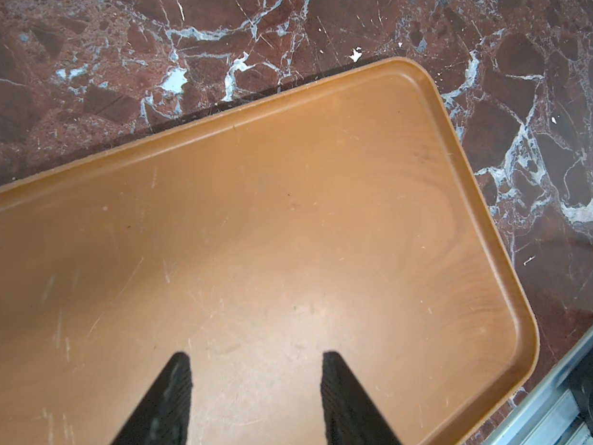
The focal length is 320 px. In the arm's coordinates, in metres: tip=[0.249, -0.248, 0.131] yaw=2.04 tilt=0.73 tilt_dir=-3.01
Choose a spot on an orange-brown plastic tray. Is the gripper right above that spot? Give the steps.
Orange-brown plastic tray: pixel (246, 209)
Going straight down, the gripper lands at: (200, 314)
Offset right in the picture ≈ 0.030 m
Offset up in the picture ≈ 0.064 m
Picture right, in the arm's axes = (cos(yaw), sin(yaw)) = (cos(2.04), sin(2.04)) = (-0.452, 0.892)
Picture up, in the arm's axes = (-sin(yaw), cos(yaw)) = (-0.892, -0.452)
Move = offset right × picture right + offset up × picture up = 0.030 × (-0.452, 0.892) + 0.064 × (-0.892, -0.452) = (-0.071, -0.002) m
Goal = tip + move = (0.249, -0.248) + (-0.071, -0.002) = (0.178, -0.250) m
Distance to move = √((-0.071)² + (-0.002)²) = 0.071 m
Lined up (within 0.02 m)? 0.071 ≥ 0.02, so no
